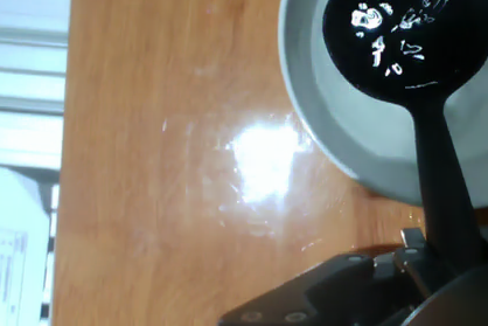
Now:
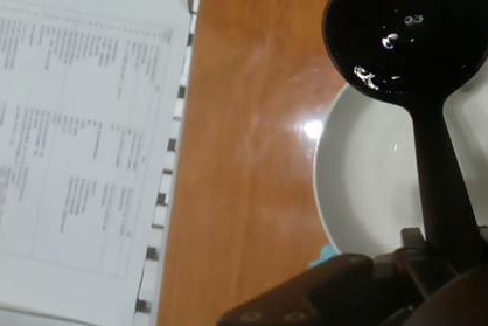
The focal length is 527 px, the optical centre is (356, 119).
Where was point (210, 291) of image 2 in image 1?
out of view
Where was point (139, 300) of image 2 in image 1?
out of view
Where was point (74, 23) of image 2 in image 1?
out of view
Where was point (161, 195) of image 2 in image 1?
out of view
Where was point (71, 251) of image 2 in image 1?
out of view
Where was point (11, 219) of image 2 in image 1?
out of view
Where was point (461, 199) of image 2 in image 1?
on the gripper
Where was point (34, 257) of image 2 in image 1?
out of view
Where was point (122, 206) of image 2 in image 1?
out of view
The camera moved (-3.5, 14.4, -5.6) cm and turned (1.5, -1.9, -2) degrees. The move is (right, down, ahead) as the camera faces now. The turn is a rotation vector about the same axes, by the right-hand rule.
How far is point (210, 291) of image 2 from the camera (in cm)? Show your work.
Same point in image 1: out of view, so can't triangulate
Depth ~ 43.3 cm
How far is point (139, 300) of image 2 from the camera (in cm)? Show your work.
Same point in image 1: out of view, so can't triangulate
Depth ~ 44.1 cm
